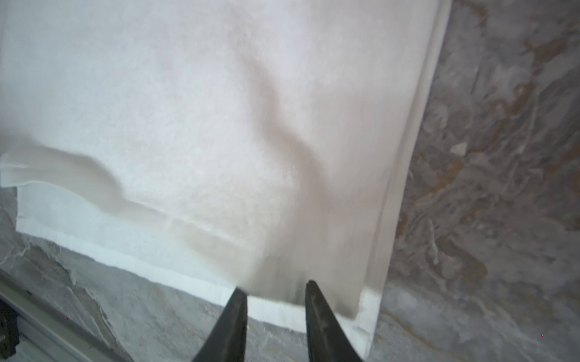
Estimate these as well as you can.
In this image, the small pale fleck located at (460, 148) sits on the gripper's right.
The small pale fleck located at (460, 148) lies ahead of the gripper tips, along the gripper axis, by 2.6 centimeters.
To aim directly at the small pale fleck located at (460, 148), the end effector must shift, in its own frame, up.
